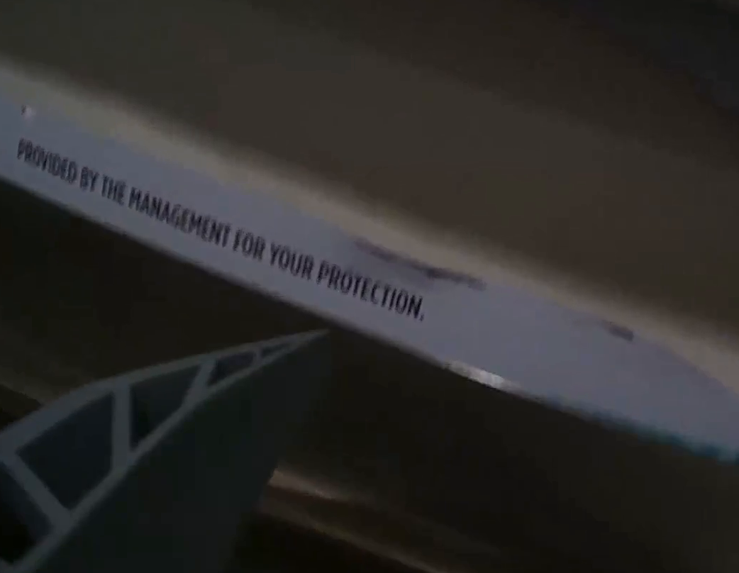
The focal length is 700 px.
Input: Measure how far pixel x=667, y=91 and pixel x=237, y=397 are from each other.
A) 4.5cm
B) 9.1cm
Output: B)
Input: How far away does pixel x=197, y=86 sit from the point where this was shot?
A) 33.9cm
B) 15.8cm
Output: B)
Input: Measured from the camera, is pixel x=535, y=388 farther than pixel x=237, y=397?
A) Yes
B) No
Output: A)
